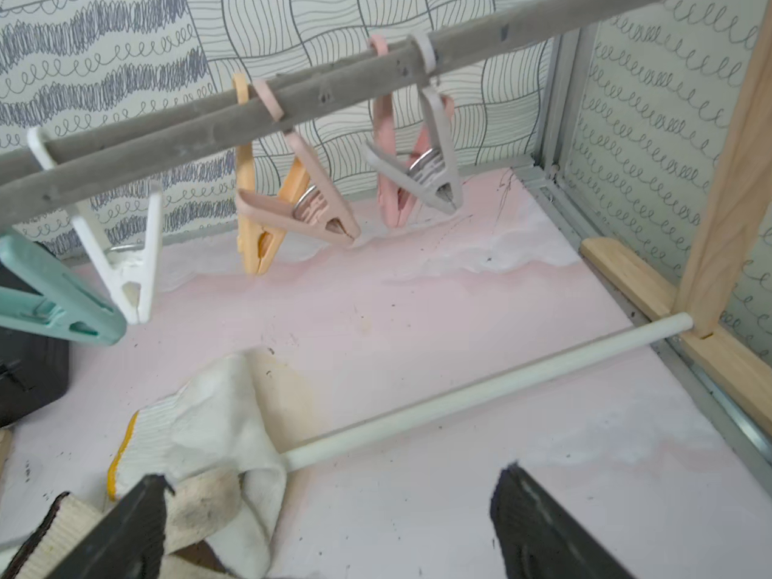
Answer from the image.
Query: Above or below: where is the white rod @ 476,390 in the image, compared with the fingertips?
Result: In the image, the white rod @ 476,390 is above the fingertips.
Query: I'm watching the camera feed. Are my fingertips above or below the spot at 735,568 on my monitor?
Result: The fingertips appear above the spot at 735,568 in the picture.
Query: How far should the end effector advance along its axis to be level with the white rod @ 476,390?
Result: Approx. 183 mm.
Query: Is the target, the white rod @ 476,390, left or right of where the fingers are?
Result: It's right for the white rod @ 476,390.
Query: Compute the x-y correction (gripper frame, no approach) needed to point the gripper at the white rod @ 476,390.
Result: Go 115 mm right and 141 mm down.
